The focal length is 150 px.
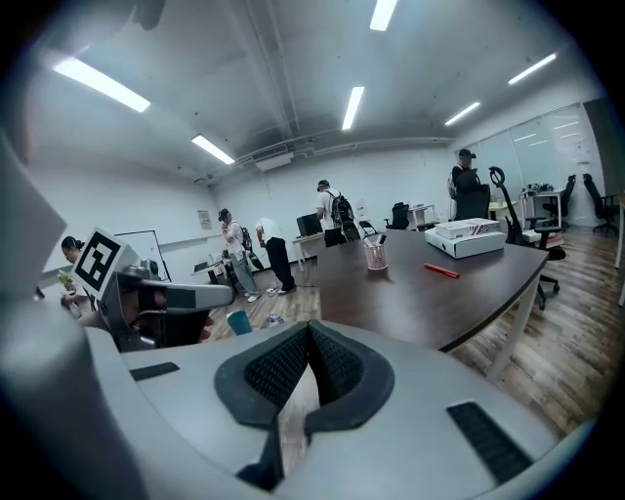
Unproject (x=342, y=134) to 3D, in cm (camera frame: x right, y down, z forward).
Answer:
(83.5, -304.2, 333.8)

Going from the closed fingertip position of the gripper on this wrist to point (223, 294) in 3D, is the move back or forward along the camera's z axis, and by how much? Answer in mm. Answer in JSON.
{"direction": "forward", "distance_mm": 41}

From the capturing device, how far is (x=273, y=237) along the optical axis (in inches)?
92.72

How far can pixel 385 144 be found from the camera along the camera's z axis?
11.338ft

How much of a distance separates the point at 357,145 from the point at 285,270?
366.0 centimetres

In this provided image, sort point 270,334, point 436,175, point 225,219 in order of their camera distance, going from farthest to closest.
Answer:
point 436,175, point 225,219, point 270,334

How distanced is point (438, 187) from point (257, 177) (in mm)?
5612

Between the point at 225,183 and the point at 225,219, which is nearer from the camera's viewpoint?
the point at 225,219

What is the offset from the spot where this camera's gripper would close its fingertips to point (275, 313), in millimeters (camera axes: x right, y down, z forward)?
(-458, 823, 1721)

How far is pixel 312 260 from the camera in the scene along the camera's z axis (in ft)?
13.469

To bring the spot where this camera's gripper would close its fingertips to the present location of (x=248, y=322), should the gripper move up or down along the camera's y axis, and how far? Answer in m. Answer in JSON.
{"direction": "down", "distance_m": 0.779}

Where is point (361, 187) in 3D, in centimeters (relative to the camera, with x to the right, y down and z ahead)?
(141.7, -170.1, 383.6)

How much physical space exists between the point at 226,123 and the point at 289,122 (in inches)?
54.15

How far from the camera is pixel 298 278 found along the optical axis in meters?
2.955

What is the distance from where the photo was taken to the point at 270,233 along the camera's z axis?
2.366 m

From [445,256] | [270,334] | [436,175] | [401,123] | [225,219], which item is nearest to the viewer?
[270,334]

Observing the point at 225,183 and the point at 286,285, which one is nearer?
the point at 286,285

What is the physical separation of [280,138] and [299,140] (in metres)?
0.597

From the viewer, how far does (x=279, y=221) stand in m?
4.083

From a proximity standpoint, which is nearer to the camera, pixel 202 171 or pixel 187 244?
pixel 187 244

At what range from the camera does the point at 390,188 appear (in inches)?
148.45

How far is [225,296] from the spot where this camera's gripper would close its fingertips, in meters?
0.100

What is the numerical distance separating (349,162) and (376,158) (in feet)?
2.755

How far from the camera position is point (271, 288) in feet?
9.046

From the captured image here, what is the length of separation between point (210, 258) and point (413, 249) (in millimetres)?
3318

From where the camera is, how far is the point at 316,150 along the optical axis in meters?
3.440

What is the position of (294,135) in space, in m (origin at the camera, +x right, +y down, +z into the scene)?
(-0.426, -2.887, 3.236)
